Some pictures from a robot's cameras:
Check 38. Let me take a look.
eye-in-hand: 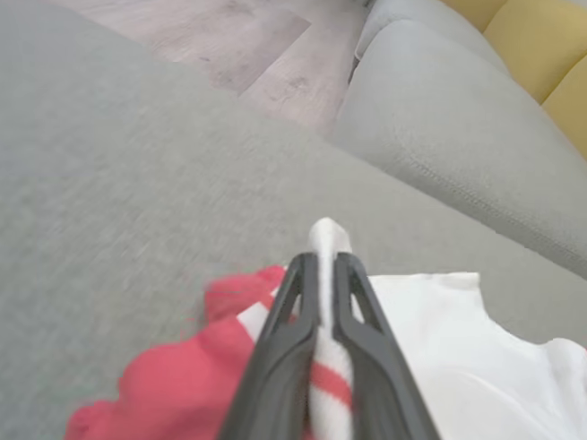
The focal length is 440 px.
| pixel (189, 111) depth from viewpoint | 0.28 m. |
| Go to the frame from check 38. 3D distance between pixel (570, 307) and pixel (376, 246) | 0.18 m. |
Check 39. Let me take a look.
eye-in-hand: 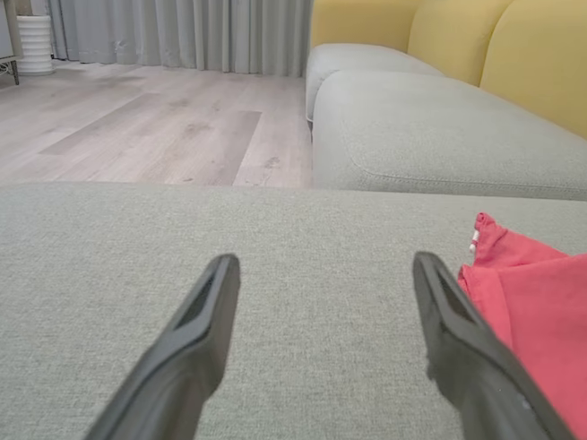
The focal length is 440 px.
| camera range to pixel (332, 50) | 2.24 m. |
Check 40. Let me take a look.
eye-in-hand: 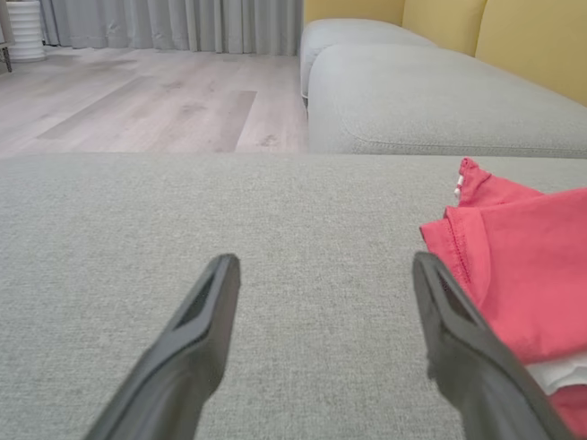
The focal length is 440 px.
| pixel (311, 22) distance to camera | 2.56 m. |
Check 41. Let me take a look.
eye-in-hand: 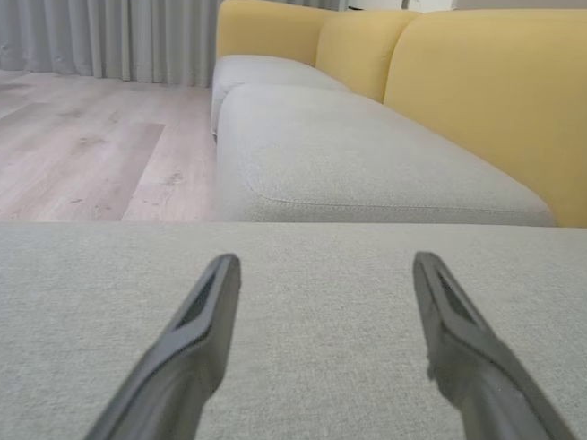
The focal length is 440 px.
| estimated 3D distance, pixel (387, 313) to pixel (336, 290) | 0.04 m. |
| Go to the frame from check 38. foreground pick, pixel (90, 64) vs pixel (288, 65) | Pixel (90, 64). |
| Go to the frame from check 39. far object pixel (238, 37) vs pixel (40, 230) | Pixel (238, 37). |
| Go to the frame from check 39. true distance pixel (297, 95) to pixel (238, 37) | 0.99 m. |
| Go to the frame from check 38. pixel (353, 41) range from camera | 2.29 m. |
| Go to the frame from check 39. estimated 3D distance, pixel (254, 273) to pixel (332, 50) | 2.15 m. |
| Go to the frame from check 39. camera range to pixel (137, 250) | 0.33 m. |
